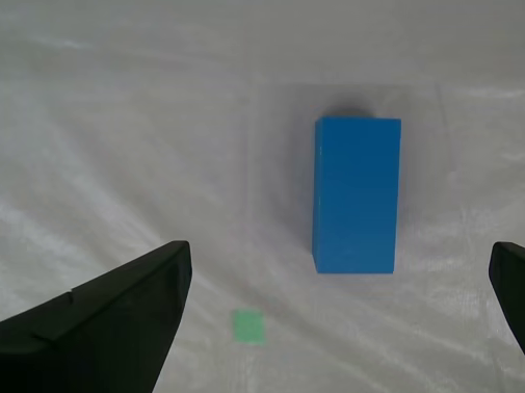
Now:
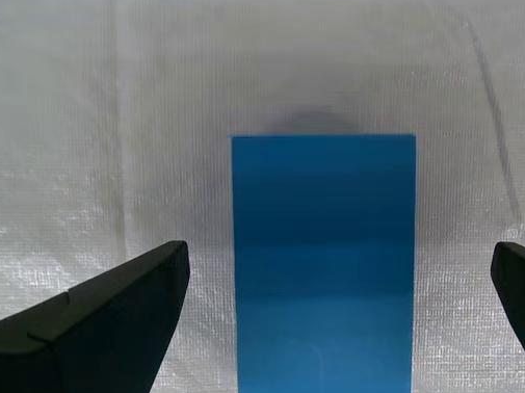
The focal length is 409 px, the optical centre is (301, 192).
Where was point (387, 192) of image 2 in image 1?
[387, 143]
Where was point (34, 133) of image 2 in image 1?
[203, 113]
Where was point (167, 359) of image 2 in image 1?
[266, 237]
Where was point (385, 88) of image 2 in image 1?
[386, 96]
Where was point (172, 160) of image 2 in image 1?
[275, 130]
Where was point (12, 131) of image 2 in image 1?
[192, 112]
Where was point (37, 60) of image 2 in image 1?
[208, 75]
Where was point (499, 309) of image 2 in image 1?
[443, 216]
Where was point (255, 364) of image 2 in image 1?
[326, 219]
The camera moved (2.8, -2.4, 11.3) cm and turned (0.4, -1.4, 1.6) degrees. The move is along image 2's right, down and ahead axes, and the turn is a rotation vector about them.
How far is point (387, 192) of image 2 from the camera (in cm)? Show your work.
Match in image 1: (387, 143)
Lens distortion: small
Corrected for the turn = (387, 143) rotated by (-0.4, 1.4, -1.6) degrees = (396, 143)
Parallax in y = 143 - 192 = -49 px
Pixels from centre = 143 - 192 = -49 px
Depth = (focal length * move down - pixels from centre * move ahead) / parallax = (409 * (-2.4) - (-49) * 11.3) / (-49) = (-981.6 - (-553.7)) / (-49) = -427.9 / (-49) = 8.7 cm
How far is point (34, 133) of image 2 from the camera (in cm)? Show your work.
Match in image 1: (203, 113)
Lens distortion: small
Corrected for the turn = (203, 113) rotated by (-0.4, 1.4, -1.6) degrees = (212, 119)
Parallax in x = 212 - 34 = 178 px
Pixels from centre = 212 - 301 = -89 px
Depth = (focal length * move right - pixels from centre * move ahead) / parallax = (409 * 2.8 - (-89) * 11.3) / 178 = (1145.2 - (-1005.7)) / 178 = 2150.9 / 178 = 12.1 cm
